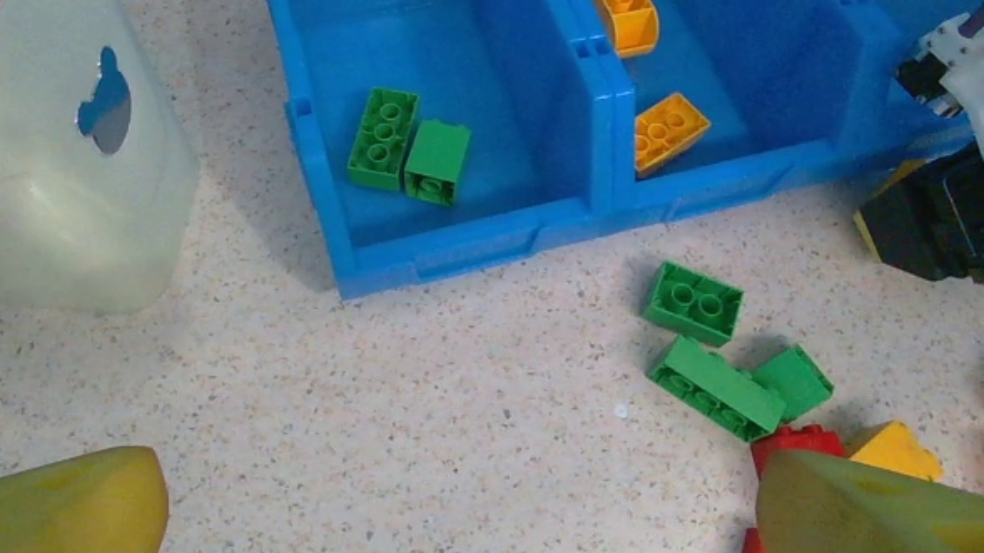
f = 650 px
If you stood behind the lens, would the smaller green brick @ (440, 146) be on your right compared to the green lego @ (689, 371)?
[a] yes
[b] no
[b]
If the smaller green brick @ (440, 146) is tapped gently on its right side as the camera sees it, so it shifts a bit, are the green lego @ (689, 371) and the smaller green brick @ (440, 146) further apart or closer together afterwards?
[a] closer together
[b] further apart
[b]
